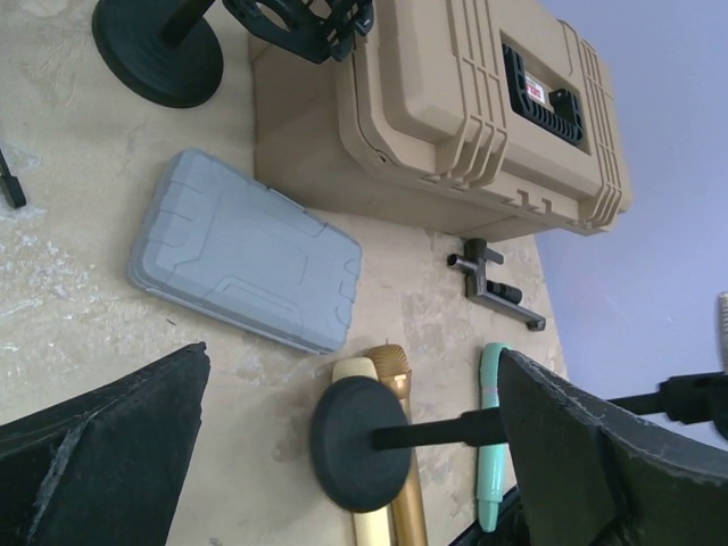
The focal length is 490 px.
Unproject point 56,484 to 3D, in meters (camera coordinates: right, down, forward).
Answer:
(-0.048, 0.033, 0.077)

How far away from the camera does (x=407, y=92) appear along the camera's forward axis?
1.059ft

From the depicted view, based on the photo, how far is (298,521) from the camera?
17.24 inches

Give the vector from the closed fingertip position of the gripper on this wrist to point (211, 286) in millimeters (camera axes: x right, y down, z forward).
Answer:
(-113, -16, 227)

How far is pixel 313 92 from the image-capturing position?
15.69 inches

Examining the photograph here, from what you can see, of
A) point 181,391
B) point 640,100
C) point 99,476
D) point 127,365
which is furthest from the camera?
point 640,100

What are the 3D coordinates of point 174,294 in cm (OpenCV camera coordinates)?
(-14.2, 1.6, 37.1)

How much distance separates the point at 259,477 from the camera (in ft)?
1.382

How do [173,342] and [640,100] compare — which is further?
[640,100]

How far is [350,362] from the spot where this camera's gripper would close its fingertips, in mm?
331

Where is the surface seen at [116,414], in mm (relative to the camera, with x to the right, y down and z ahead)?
(-47, 27, 95)

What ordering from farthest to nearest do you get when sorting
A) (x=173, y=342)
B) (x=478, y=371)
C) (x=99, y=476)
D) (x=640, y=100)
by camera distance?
1. (x=640, y=100)
2. (x=478, y=371)
3. (x=173, y=342)
4. (x=99, y=476)

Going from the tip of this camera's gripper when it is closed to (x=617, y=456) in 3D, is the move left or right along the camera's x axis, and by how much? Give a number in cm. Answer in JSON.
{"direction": "right", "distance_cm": 4.3}

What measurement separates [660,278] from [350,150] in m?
0.637

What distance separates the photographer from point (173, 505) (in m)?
0.123

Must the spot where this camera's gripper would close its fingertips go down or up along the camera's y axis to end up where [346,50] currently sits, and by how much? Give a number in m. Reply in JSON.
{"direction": "up", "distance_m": 0.170}

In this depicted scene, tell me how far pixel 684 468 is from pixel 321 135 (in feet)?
1.176

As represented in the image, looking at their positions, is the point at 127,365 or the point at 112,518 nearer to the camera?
the point at 112,518

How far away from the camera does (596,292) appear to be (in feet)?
2.715

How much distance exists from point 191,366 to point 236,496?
320mm

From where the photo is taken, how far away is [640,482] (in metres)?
0.067

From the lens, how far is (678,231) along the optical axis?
2.399 feet

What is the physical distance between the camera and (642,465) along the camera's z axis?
0.067 meters

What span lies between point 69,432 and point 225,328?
353 millimetres

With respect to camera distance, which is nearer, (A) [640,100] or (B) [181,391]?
(B) [181,391]

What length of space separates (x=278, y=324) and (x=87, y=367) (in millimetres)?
141

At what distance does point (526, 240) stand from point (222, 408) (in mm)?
608
